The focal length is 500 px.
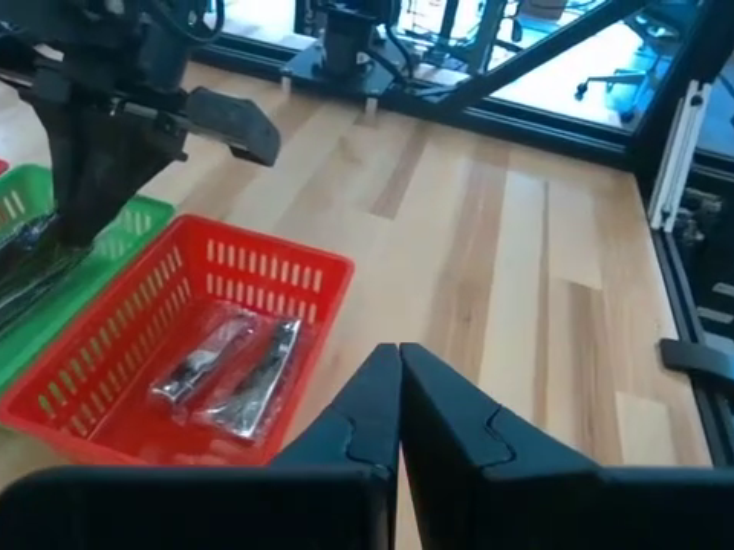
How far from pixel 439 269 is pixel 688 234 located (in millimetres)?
391

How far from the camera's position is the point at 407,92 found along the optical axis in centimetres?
58.2

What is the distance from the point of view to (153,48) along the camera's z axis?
245mm

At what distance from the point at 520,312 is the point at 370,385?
0.30 m

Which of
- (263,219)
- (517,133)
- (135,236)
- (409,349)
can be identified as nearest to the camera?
(409,349)

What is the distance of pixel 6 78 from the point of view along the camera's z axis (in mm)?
279

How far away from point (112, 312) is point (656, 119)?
0.54 metres

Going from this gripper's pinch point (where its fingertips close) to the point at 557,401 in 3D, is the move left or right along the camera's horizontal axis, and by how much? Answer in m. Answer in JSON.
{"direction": "right", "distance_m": 0.110}

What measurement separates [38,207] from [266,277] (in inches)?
6.53

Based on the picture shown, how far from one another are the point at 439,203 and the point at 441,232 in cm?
4.4

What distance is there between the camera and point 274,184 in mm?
442

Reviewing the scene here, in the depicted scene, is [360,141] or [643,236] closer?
[643,236]

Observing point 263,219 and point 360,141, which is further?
point 360,141

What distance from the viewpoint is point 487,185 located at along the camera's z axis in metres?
0.49

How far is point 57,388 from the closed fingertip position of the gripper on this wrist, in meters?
0.19

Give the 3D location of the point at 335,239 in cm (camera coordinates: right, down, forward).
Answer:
(-2.5, -2.9, 39.6)

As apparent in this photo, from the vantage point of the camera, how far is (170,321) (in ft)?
0.98

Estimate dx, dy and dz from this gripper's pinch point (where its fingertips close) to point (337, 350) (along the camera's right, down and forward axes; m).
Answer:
(-0.027, 0.028, 0.204)

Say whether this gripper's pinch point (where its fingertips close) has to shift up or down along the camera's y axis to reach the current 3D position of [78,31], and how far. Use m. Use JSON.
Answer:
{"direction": "up", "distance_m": 0.130}

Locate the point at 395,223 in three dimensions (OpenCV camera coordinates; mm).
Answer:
(24, -44, 424)

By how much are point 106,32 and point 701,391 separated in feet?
1.34

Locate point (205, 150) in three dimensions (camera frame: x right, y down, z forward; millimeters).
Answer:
(-153, -118, 467)

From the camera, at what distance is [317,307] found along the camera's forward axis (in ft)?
1.00

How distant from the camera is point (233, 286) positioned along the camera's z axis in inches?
12.39

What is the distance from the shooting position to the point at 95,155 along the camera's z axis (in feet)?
0.84

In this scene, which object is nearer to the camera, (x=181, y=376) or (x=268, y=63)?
(x=181, y=376)

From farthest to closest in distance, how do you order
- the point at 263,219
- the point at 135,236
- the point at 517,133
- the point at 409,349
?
the point at 517,133 → the point at 263,219 → the point at 135,236 → the point at 409,349
